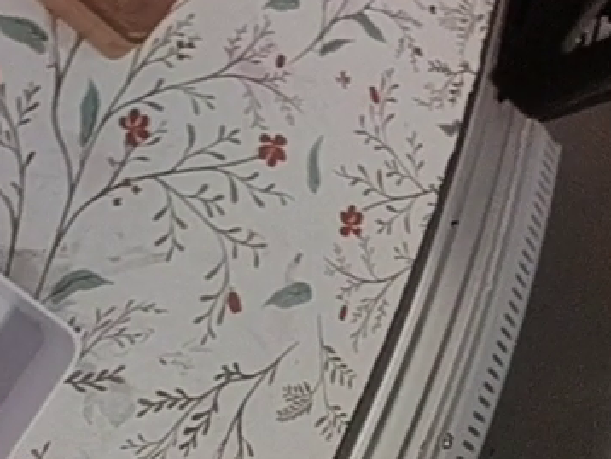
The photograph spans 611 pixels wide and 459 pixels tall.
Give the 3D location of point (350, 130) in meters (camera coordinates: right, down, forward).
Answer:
(0.026, -0.055, 0.323)

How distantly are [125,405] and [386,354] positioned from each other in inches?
6.27

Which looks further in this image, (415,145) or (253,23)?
(415,145)

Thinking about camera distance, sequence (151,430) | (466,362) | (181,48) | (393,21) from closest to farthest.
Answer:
(151,430)
(181,48)
(393,21)
(466,362)

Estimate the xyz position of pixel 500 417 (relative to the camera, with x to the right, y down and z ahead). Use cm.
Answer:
(15.0, 14.0, 41.1)

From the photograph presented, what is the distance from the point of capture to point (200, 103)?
261 millimetres

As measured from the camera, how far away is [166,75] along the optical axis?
25.0 centimetres

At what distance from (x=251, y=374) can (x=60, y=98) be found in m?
0.15

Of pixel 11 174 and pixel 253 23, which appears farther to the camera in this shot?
pixel 253 23

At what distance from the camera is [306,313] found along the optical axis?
294 mm

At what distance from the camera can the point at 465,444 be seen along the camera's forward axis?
0.38 meters

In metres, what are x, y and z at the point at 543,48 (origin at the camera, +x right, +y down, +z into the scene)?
(0.051, -0.037, 0.112)

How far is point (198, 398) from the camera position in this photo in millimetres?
252

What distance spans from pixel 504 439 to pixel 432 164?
219 millimetres

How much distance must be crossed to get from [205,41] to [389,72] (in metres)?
0.13

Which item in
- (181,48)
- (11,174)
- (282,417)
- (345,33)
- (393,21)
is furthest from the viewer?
(393,21)

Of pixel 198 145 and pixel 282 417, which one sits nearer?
pixel 198 145

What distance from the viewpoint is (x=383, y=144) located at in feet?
1.11

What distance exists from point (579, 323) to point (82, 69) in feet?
1.57

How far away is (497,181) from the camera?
42.1 cm

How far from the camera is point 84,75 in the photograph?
225 millimetres

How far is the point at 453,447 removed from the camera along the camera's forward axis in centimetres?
37.1

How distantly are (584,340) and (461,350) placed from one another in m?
0.22
